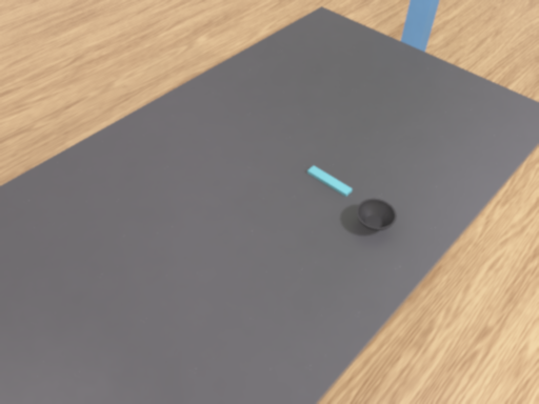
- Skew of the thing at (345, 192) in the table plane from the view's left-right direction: 42°
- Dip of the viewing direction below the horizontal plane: 49°
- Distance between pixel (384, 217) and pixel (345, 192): 0.12m
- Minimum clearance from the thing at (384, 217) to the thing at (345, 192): 0.06m
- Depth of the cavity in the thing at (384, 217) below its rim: 0.03m
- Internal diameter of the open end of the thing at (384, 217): 0.08m
